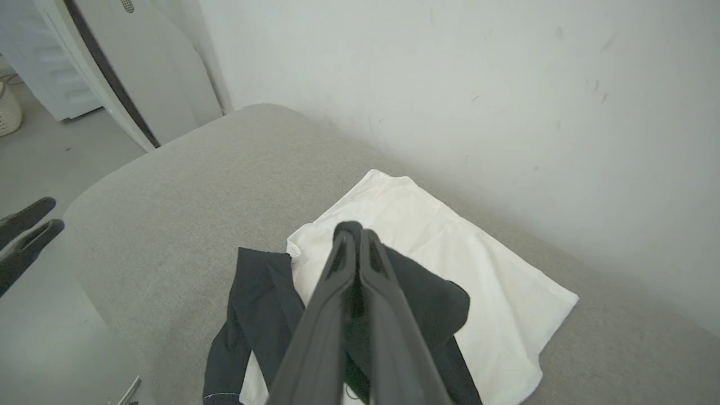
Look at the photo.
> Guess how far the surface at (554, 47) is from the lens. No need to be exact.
Estimated at 38 centimeters.
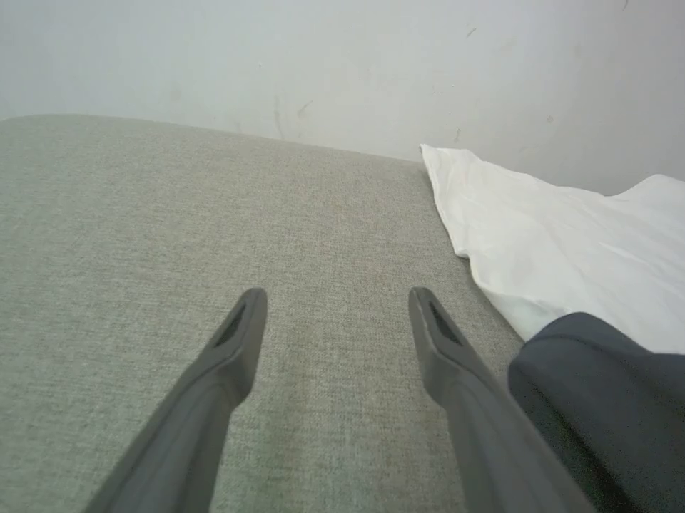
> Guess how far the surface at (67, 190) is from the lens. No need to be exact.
Estimated at 23 centimeters.
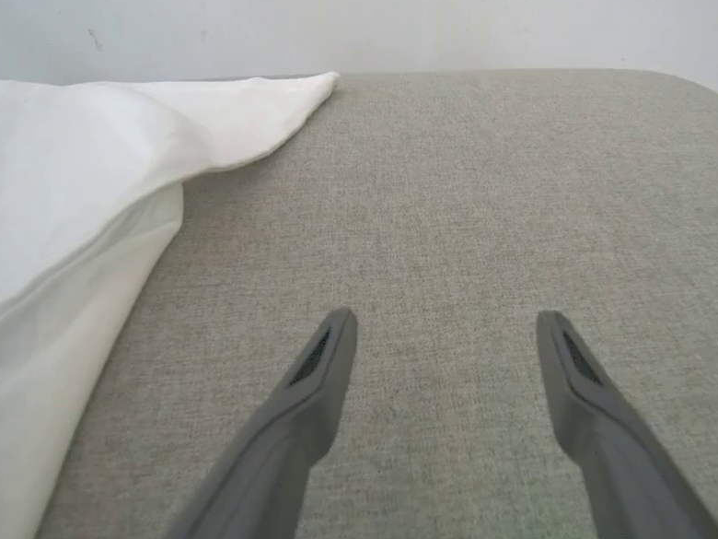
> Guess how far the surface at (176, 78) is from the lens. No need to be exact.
Estimated at 52 centimeters.
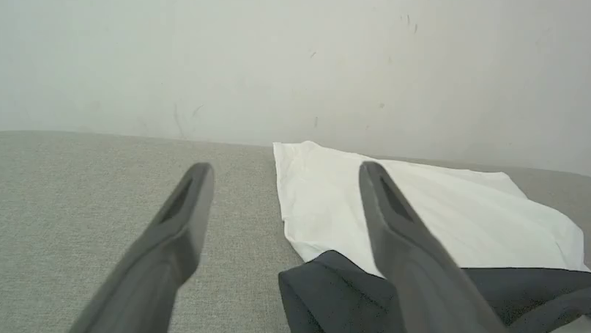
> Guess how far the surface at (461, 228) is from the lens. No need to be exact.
Estimated at 40 centimeters.
